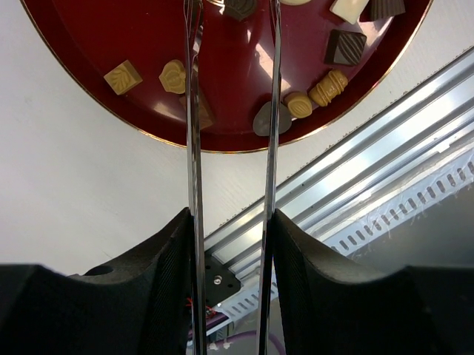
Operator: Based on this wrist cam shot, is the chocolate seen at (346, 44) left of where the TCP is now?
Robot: no
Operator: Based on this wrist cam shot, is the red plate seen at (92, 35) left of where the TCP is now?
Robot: yes
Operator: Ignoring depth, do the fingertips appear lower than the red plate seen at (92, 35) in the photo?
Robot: Yes.
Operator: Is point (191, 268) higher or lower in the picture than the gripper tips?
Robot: Point (191, 268) is lower in the picture.
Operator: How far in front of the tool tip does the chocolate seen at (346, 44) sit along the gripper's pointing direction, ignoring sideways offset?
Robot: Estimated 14.6cm.
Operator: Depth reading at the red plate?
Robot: It's roughly 23.4cm from the lens.
